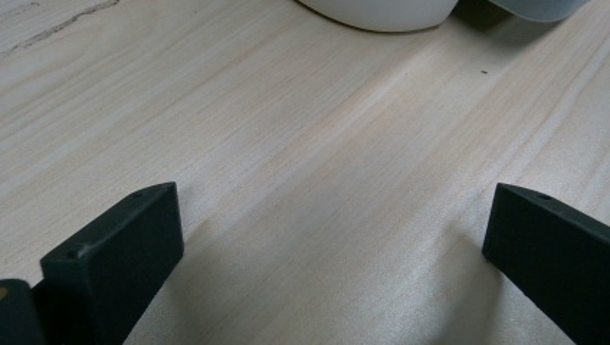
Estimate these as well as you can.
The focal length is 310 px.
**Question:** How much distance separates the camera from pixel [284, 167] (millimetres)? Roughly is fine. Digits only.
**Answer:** 110

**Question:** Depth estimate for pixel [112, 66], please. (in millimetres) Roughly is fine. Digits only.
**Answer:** 131

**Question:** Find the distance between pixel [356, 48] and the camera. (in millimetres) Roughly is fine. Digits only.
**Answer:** 136

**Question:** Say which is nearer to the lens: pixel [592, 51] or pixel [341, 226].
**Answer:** pixel [341, 226]

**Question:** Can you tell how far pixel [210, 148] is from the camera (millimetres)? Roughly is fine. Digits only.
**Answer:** 113

